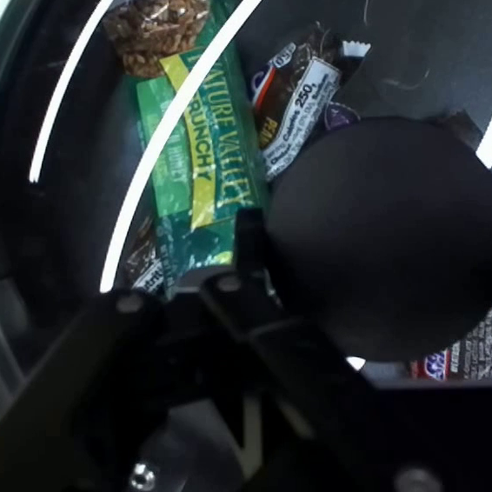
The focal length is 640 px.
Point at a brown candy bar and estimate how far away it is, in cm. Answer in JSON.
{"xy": [302, 96], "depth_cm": 24.2}
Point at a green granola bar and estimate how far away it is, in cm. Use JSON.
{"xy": [212, 144], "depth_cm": 22.3}
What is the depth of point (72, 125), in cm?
25.5
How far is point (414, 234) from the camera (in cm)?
14.5
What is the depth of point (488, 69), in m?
0.260
